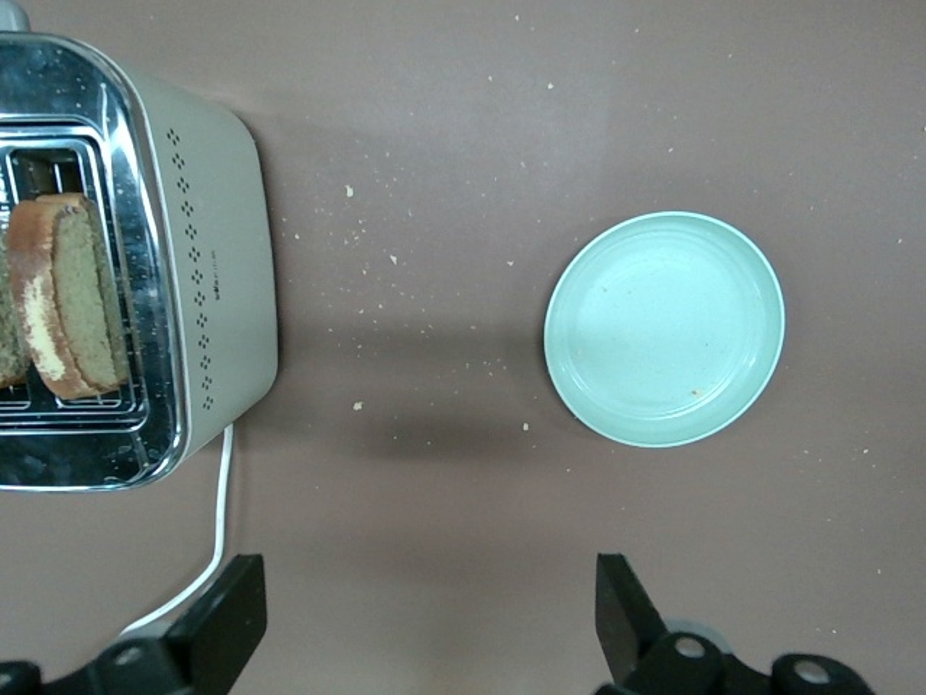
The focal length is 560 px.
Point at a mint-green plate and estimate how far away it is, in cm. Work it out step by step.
Position in the image: (663, 332)
Opposite edges: (577, 417), (752, 241)
Span in the image = sqrt((752 - 577)^2 + (417 - 241)^2) = 248 px
Real span ≈ 20.0 cm
Depth = focal length * real span / span in the image = 560 * 20.0 / 248 = 45.2 cm
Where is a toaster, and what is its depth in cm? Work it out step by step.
Position in the image: (165, 162)
Opposite edges: (138, 71), (138, 484)
Span in the image = 484 - 71 = 413 px
Real span ≈ 23.0 cm
Depth = focal length * real span / span in the image = 560 * 23.0 / 413 = 31.2 cm
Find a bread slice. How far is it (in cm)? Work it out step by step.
Position in the image: (65, 297)
Opposite edges: (43, 197), (87, 395)
Span in the image = sqrt((87 - 43)^2 + (395 - 197)^2) = 203 px
Real span ≈ 9.7 cm
Depth = focal length * real span / span in the image = 560 * 9.7 / 203 = 26.8 cm
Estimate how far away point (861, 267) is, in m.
0.471
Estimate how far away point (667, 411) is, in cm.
49.6
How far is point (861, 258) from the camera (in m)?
0.469
